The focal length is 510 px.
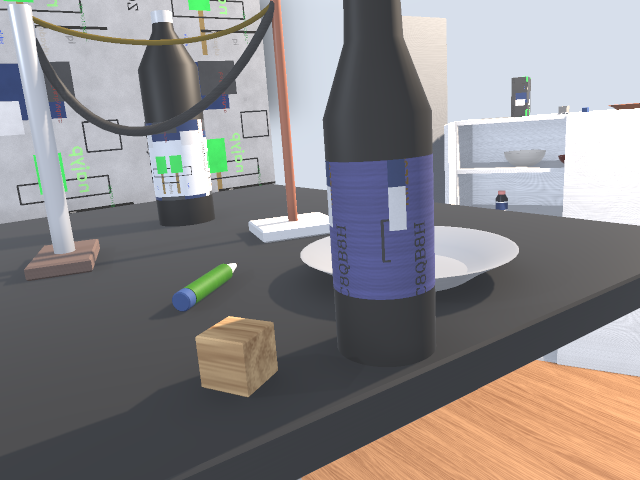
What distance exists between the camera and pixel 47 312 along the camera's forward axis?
413mm

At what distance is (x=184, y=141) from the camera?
0.735 meters

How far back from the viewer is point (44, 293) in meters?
0.466

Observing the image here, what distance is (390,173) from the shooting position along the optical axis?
26.2 cm

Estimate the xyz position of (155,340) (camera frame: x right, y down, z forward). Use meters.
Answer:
(-0.113, 0.069, 0.343)

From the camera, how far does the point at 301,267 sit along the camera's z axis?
1.624 ft

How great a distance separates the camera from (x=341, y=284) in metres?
0.290

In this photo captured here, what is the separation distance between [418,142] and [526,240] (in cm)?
32.3

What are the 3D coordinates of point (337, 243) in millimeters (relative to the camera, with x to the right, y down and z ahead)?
(10, 2, 286)

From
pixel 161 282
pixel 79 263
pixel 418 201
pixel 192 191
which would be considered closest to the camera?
pixel 418 201

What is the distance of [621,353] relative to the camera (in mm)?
2074

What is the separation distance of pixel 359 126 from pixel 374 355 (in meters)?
0.126

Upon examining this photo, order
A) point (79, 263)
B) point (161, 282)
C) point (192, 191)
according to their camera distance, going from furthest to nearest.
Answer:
point (192, 191) → point (79, 263) → point (161, 282)

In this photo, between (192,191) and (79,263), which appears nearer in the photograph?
(79,263)

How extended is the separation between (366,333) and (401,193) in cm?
8.1

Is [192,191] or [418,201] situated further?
[192,191]

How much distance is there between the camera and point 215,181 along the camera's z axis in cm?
114.5

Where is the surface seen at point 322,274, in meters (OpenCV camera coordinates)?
(0.002, 0.032, 0.468)

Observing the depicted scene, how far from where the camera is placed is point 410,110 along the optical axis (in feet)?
0.849

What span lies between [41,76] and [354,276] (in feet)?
1.453

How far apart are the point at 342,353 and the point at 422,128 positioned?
13.7 centimetres

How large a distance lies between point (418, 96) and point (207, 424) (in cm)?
19.5

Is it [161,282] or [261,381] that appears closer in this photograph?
[261,381]
